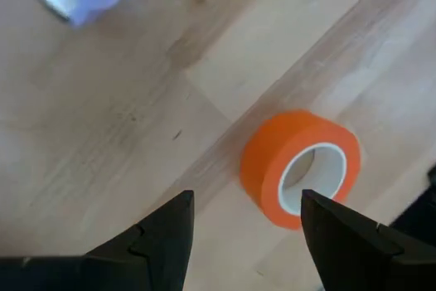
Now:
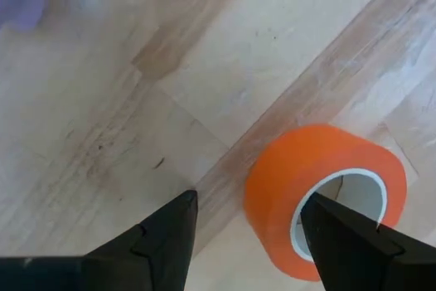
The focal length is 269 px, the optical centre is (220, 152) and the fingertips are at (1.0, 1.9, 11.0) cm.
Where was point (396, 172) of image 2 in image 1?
[353, 146]
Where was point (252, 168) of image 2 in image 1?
[248, 140]
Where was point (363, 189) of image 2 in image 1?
[330, 159]
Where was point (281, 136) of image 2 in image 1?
[271, 116]
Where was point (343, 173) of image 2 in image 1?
[316, 146]
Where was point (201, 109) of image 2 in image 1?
[213, 92]
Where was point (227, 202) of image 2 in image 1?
[227, 167]
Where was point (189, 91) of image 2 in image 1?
[205, 78]
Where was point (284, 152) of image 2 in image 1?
[274, 127]
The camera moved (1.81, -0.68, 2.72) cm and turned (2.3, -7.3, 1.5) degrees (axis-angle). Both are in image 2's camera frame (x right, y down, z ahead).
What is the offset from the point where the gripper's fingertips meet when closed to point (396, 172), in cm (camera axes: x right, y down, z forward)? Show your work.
Same point in image 1: (353, 146)
Lens distortion: small
Without the rotation = (353, 146) rotated by (-2.3, 7.3, -1.5) degrees = (399, 153)
Disparity in y = 153 − 172 = -19 px
Pixels from centre = 153 − 152 = 1 px
Depth = (focal length × move down − pixels from centre × move ahead) ÷ disparity = (269 × (-0.68) − 1 × 2.72) ÷ (-19) = (-182.92 − 2.72) ÷ (-19) = -185.64 ÷ (-19) = 9.8 cm
Right of the camera = (x − centre x) × depth ÷ focal length = (396 − 220) × 9.8 ÷ 269 = 6.4 cm
Down from the camera = (y − centre y) × depth ÷ focal length = (172 − 152) × 9.8 ÷ 269 = 0.7 cm
Offset = (right, down, depth) − fingertips = (6.4, 0.7, 9.8) − (1.0, 1.9, 11.0) = (5.4, -1.2, -1.2) cm
Would the fingertips close on that exact spot? no
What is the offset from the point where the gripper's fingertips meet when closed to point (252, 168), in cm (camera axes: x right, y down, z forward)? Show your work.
Same point in image 1: (248, 140)
Lens distortion: small
Without the rotation = (248, 140) rotated by (-2.3, 7.3, -1.5) degrees = (283, 149)
Disparity in x = 283 − 252 = 31 px
Pixels from centre = 283 − 220 = 63 px
Depth = (focal length × move right − pixels from centre × move ahead) ÷ disparity = (269 × 1.81 − 63 × 2.72) ÷ 31 = (486.89 − 171.36) ÷ 31 = 315.53 ÷ 31 = 10.2 cm
Right of the camera = (x − centre x) × depth ÷ focal length = (252 − 220) × 10.2 ÷ 269 = 1.2 cm
Down from the camera = (y − centre y) × depth ÷ focal length = (168 − 152) × 10.2 ÷ 269 = 0.6 cm
Offset = (right, down, depth) − fingertips = (1.2, 0.6, 10.2) − (1.0, 1.9, 11.0) = (0.2, -1.3, -0.8) cm
Would the fingertips close on that exact spot? maybe
